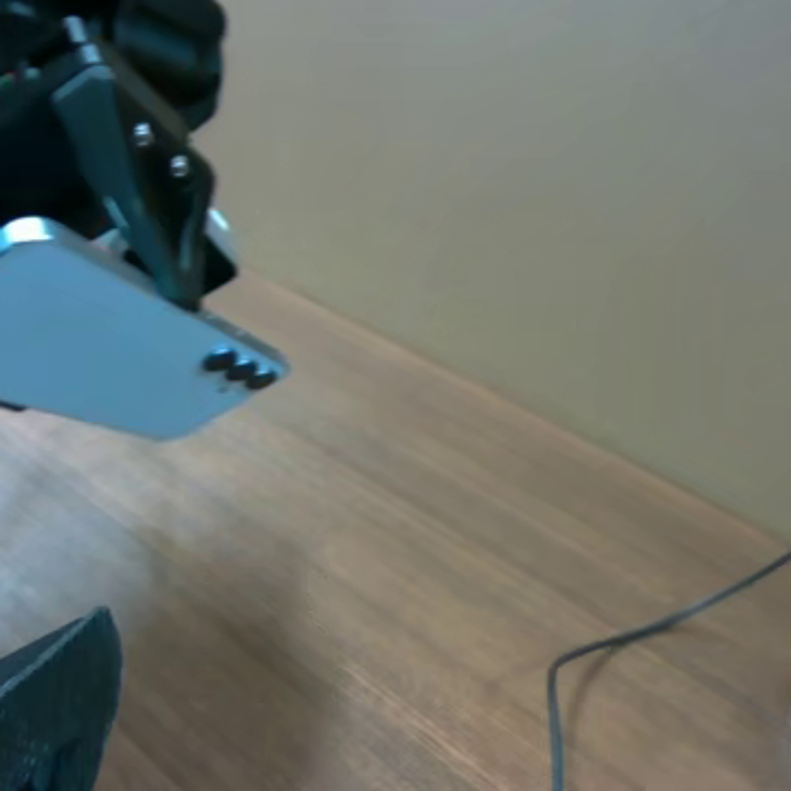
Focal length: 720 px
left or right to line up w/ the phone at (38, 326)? For the phone at (38, 326), it's left.
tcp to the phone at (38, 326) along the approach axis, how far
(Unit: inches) I'd say 5.1 in.
